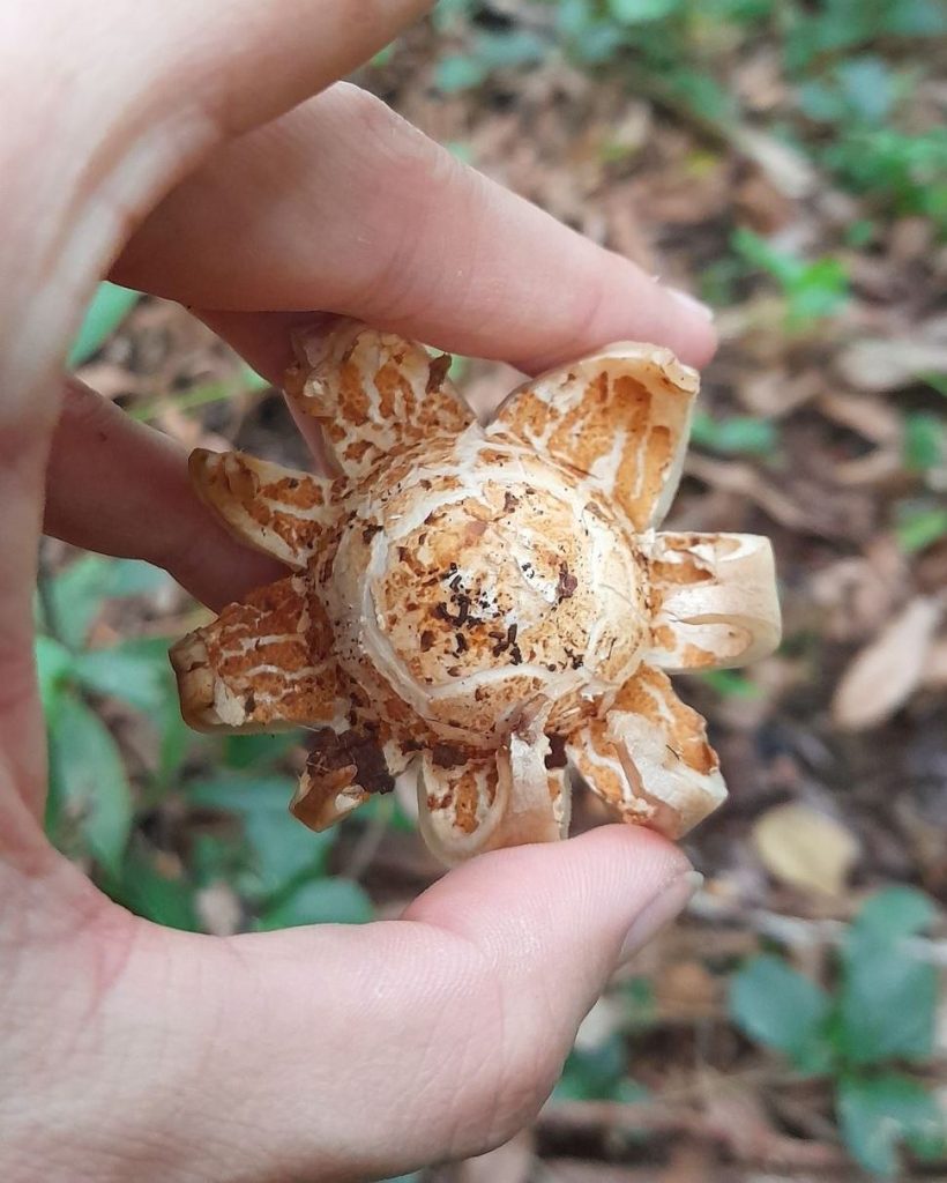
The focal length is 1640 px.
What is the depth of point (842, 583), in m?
0.616
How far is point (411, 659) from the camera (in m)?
0.401
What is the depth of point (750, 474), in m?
0.634
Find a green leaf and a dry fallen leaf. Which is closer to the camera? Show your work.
Green leaf: at (90, 781), depth: about 43.5 cm
Dry fallen leaf: at (887, 668), depth: about 59.4 cm
Depths: 43.5 < 59.4
Closer to the camera: green leaf
